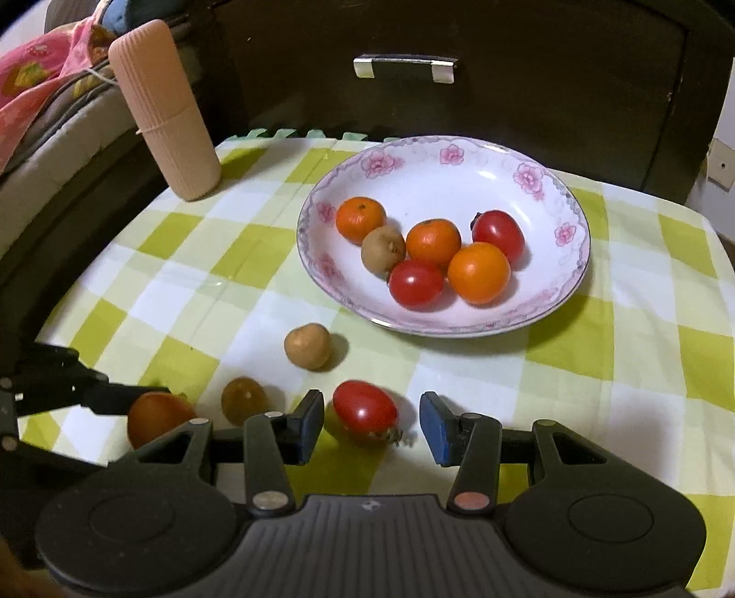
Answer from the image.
In reality, the small red tomato is 3.0 centimeters wide.
The nearer to the camera, of the small red tomato and the flowered plate, is the small red tomato.
As the crow flies, the small red tomato at pixel (364, 410) to the flowered plate at pixel (459, 183) is 18.6 centimeters.
